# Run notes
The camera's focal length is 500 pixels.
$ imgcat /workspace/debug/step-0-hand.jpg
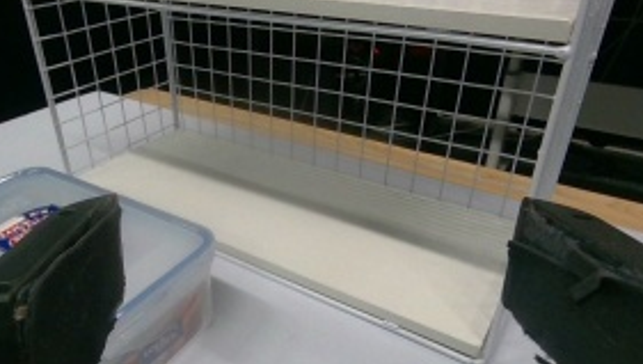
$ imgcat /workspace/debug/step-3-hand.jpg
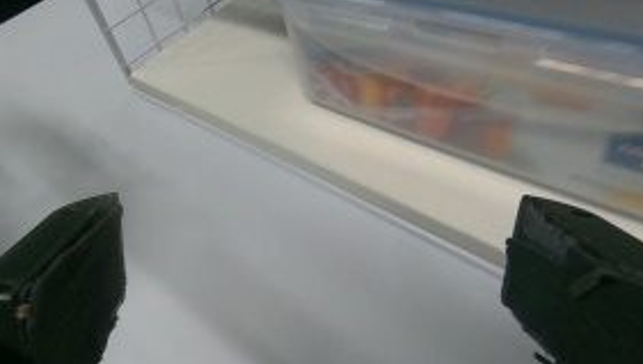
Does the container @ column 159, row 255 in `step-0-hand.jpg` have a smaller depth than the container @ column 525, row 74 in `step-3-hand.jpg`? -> nope
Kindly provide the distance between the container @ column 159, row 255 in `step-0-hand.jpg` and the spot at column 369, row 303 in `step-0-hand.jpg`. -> approximately 14.2 centimetres
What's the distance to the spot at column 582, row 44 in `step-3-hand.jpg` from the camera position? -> approximately 14.6 centimetres
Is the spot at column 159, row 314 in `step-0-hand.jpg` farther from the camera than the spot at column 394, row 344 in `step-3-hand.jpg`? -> yep
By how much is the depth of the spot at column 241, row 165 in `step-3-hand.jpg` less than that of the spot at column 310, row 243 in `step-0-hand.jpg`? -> 13.2 centimetres
